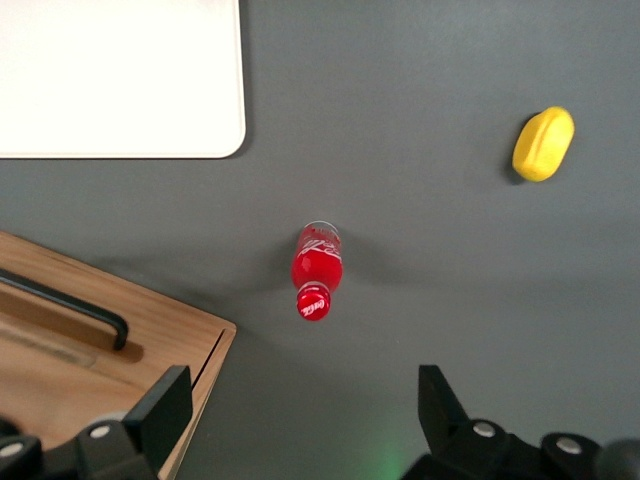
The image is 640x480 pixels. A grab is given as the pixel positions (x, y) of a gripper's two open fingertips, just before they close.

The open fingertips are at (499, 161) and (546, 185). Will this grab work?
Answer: Yes

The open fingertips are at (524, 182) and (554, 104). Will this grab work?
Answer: Yes

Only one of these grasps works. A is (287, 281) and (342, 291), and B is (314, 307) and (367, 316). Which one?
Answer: A

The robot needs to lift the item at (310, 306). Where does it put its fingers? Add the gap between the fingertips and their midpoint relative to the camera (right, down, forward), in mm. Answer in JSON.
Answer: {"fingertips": [[287, 291], [340, 292]], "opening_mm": 48, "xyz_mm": [-10, 46, 347]}

